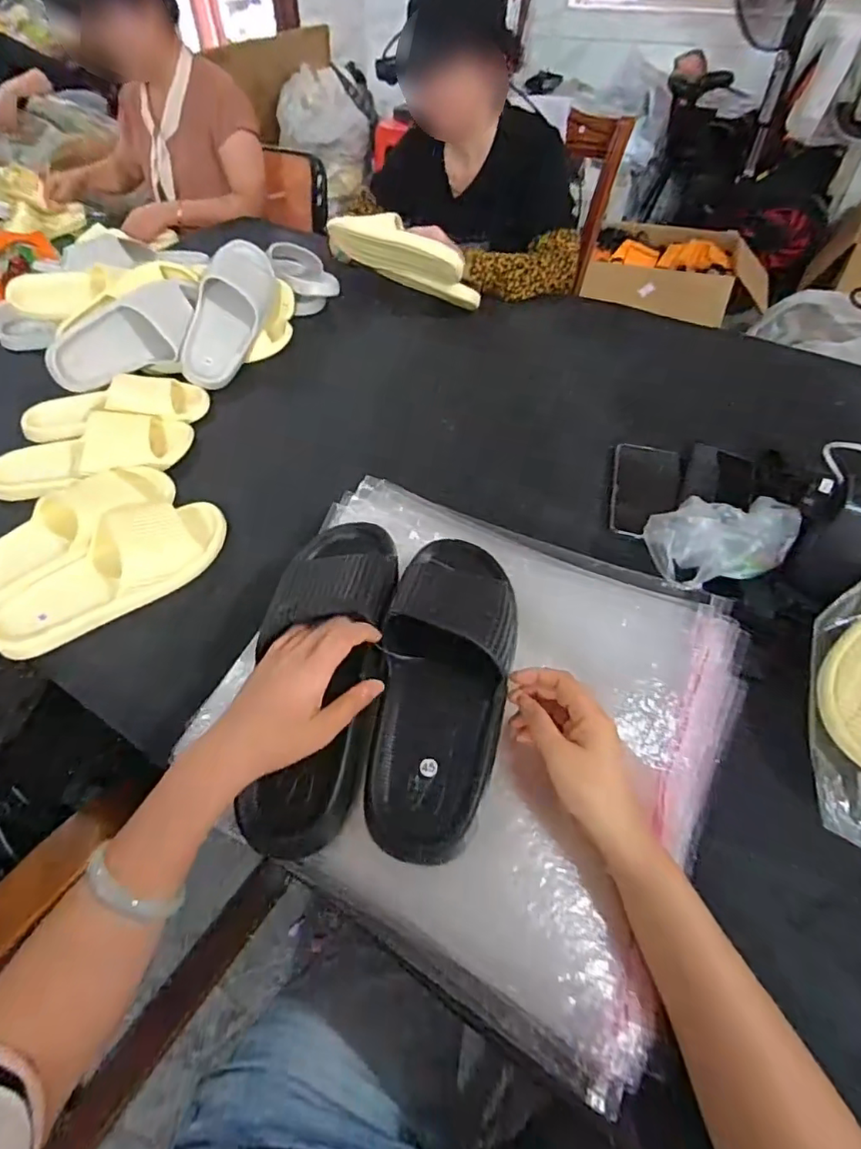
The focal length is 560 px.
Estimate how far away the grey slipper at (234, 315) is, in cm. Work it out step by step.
Opposite edges: (255, 244), (203, 388)
Real size across the line of sight ≈ 24.0 cm
Apparent size = sqrt((255 - 203)^2 + (388 - 244)^2) = 153 px
Depth = focal length * real size / apparent size = 560 * 24.0 / 153 = 87.8 cm
